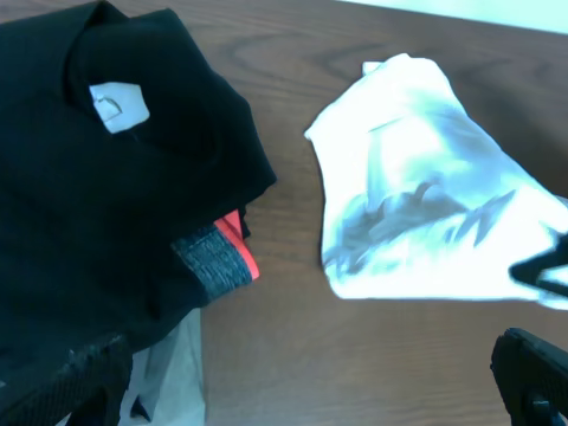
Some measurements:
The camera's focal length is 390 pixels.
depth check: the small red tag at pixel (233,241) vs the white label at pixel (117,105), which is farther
Looks like the small red tag.
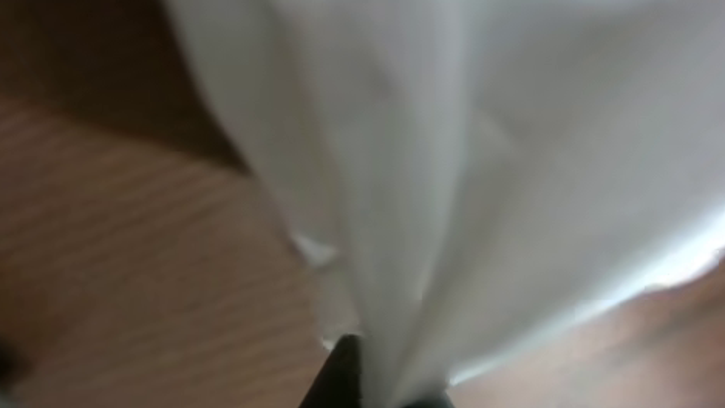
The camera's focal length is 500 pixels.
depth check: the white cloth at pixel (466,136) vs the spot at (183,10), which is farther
Looks like the white cloth at pixel (466,136).
